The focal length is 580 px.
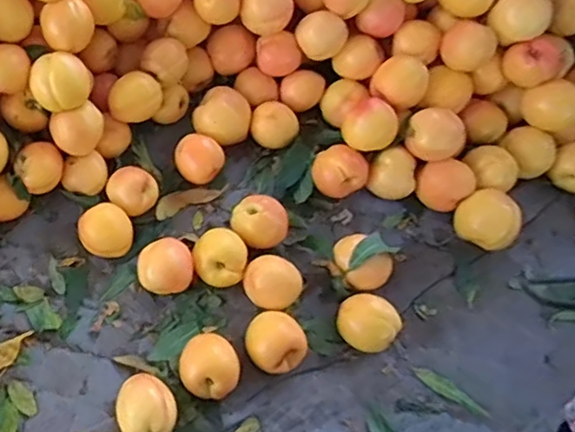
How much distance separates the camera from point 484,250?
2.588ft

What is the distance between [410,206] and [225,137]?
249 millimetres

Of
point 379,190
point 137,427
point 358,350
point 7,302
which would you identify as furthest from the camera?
point 379,190

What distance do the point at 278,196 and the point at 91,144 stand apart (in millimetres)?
252

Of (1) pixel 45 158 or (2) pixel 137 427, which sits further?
(1) pixel 45 158

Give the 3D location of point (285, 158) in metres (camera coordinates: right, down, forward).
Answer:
(-0.008, -0.077, 0.780)

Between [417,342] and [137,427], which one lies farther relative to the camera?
[417,342]

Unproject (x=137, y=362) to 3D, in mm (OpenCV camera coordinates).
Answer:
(-174, 168, 652)

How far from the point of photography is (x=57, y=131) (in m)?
0.650

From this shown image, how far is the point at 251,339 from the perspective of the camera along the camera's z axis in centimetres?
67.0

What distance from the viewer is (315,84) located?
0.800 meters

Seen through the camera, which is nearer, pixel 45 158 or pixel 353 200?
pixel 45 158

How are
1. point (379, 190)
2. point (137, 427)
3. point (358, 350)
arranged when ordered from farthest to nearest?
point (379, 190)
point (358, 350)
point (137, 427)

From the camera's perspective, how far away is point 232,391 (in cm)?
65.4

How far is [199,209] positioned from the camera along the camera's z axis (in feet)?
2.437

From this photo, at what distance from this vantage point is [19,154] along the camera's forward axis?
62.8 centimetres

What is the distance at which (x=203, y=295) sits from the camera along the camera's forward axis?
27.52 inches

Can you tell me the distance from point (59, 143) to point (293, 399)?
0.402 meters

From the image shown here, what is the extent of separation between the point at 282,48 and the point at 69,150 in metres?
0.312

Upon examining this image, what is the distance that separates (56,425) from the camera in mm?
604

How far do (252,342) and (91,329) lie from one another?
18.6 centimetres

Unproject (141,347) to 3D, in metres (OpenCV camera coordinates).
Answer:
(-0.172, 0.154, 0.663)

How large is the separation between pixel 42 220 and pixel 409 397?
1.562 ft
